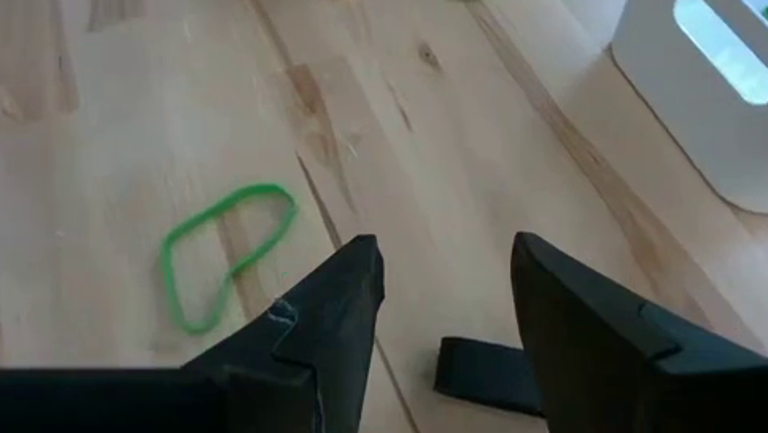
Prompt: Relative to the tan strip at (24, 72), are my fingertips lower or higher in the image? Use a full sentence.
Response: In the image, the fingertips appear lower than the tan strip at (24, 72).

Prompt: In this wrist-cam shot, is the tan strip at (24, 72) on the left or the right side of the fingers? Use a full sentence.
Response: To reach the tan strip at (24, 72), the hand has to go left.

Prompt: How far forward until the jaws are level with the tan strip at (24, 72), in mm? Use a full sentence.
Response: The forward distance from the fingertips along the gripper's pointing direction to the tan strip at (24, 72) is 163mm.

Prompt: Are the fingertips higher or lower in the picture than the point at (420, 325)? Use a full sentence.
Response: In the picture, the fingertips appear higher than the point at (420, 325).

